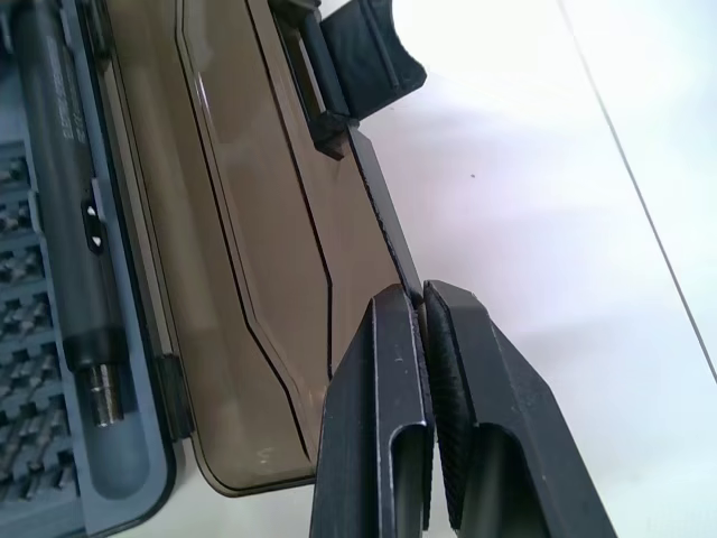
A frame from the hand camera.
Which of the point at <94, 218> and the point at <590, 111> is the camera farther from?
point at <590, 111>
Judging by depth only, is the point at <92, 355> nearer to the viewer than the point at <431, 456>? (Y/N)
N.
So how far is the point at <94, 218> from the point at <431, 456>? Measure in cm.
13
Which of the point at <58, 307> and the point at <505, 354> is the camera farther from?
point at <58, 307>
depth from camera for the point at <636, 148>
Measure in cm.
23
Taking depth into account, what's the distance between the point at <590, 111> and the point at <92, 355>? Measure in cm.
25
